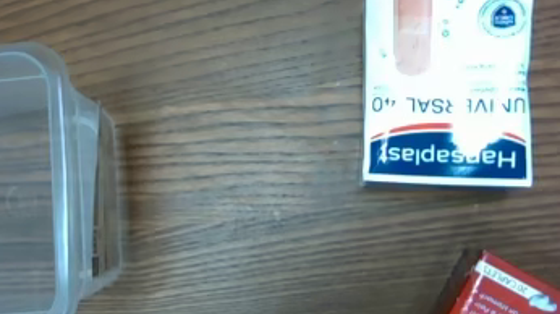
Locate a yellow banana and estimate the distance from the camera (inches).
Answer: yellow banana not found
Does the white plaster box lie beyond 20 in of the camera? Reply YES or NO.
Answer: NO
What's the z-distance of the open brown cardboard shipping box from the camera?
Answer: not visible
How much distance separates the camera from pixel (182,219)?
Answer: roughly 12.3 in
